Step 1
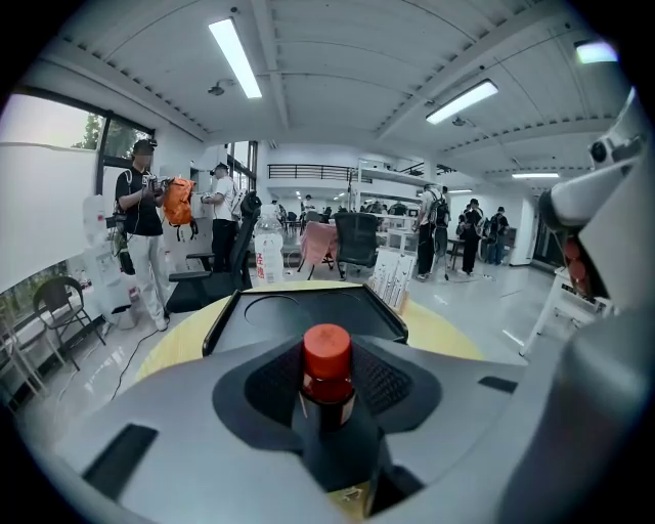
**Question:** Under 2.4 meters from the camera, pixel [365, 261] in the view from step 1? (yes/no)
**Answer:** yes

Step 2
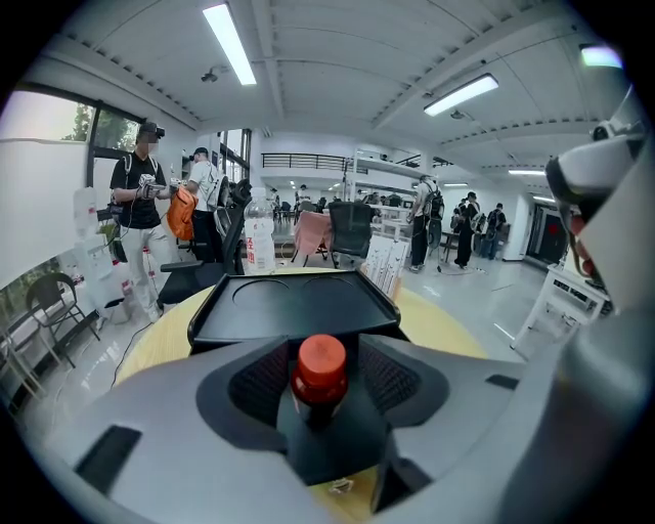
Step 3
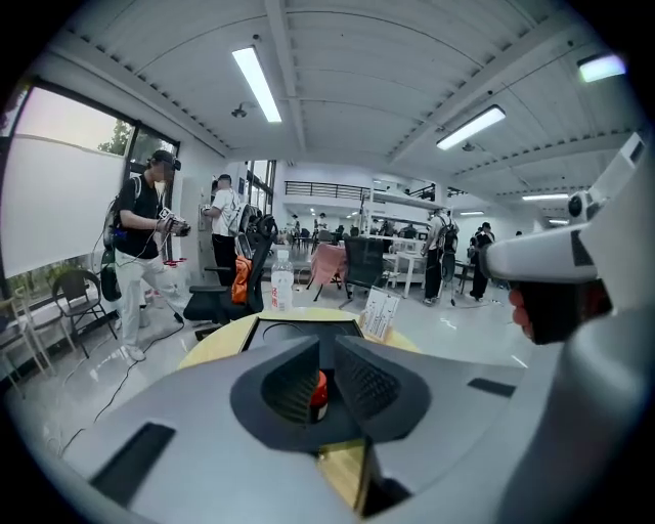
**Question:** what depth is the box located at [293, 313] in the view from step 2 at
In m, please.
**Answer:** 0.18

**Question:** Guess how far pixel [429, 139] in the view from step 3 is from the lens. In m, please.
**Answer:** 2.04

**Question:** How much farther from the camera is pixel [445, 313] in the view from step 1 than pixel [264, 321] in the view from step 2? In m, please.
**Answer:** 1.32

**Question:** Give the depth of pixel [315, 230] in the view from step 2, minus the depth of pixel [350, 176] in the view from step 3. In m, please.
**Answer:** -2.67

